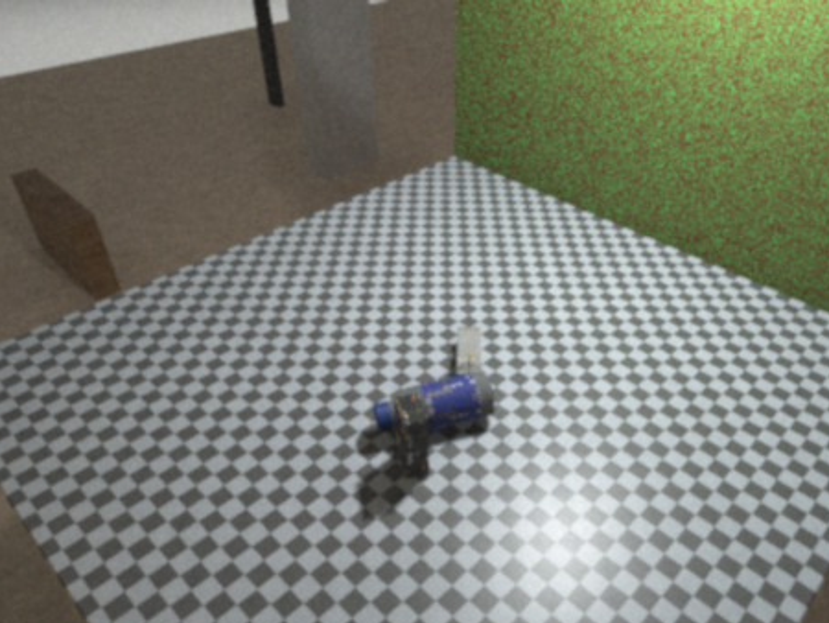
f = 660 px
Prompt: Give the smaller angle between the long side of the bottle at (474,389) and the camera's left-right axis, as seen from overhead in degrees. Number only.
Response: 16

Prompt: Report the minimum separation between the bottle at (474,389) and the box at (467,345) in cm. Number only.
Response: 0.6

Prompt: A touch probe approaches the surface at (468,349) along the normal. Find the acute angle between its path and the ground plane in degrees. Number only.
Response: 90

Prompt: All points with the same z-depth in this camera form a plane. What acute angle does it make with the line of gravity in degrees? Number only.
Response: 37

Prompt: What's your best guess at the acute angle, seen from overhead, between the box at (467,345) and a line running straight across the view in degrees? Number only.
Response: 86

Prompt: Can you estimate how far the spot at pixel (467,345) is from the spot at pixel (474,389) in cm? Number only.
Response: 9.6

